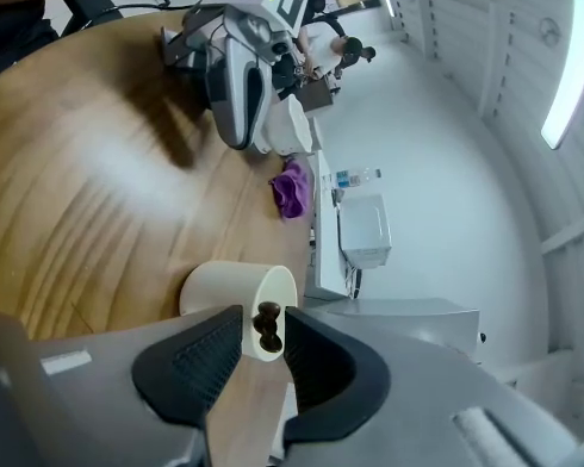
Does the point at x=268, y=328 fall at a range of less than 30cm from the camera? yes
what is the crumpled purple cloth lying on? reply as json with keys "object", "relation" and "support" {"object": "purple cloth", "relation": "on", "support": "wooden table"}
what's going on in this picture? a robot's gripper with black fingertips is positioned at a cream-coloured cup tipped on its side on a wooden table, with another robot arm, a purple cloth and people in the background of a white room.
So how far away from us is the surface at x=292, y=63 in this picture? about 114.1cm
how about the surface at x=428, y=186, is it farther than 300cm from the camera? no
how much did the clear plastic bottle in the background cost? can't tell from the photo
